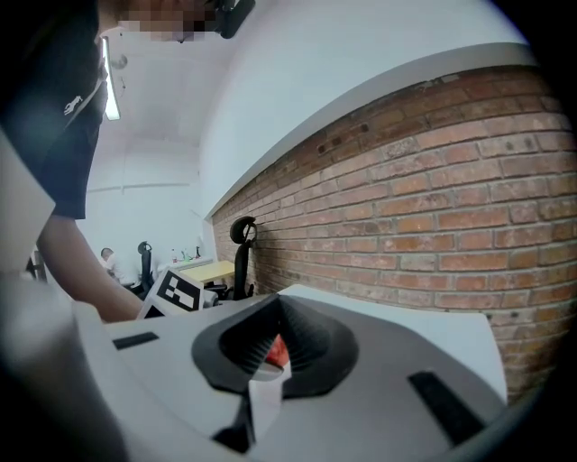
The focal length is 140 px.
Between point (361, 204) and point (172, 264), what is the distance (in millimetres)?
1921

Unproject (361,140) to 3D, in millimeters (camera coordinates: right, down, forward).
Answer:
(249, -300, 372)

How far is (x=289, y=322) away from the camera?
9.2cm

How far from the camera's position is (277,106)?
18.12 inches

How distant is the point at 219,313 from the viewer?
2.82 inches

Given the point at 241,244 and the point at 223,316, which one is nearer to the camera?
the point at 223,316

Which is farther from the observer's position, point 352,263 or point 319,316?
point 352,263

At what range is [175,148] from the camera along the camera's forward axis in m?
1.730

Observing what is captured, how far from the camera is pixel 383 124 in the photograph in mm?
306

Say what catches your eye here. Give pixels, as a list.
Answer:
- apple (275,348)

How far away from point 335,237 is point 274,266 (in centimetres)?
45.2

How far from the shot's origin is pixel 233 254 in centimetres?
135.2

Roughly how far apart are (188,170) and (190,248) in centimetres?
127.0

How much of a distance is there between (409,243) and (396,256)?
57 millimetres

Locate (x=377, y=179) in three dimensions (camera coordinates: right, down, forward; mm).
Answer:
(280, -160, 363)

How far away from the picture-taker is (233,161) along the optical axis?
0.830 metres

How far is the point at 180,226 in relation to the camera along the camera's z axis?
1.719 m
